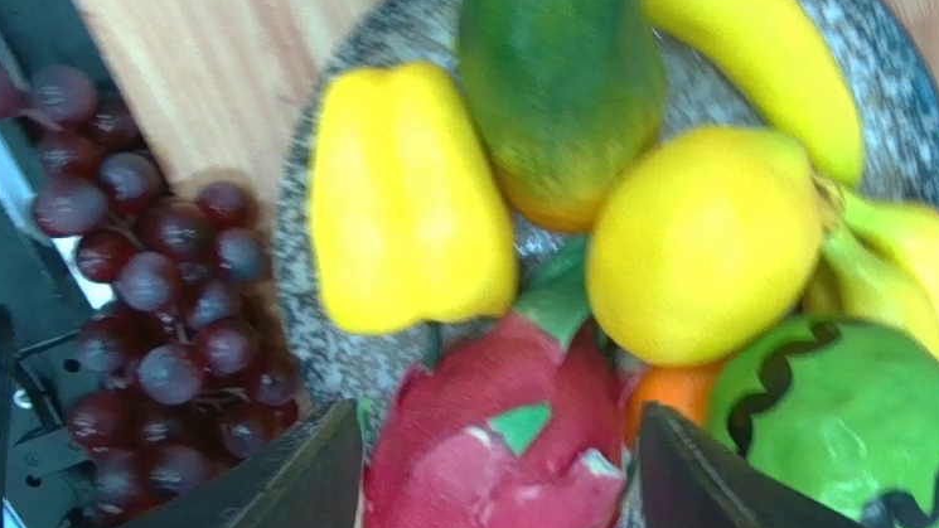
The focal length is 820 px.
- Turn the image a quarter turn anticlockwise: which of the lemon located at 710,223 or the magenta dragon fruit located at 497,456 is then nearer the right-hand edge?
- the magenta dragon fruit
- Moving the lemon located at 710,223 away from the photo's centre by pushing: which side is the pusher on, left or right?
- left
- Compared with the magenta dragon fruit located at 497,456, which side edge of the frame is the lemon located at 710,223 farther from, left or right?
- left
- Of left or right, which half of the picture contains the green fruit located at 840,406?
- right
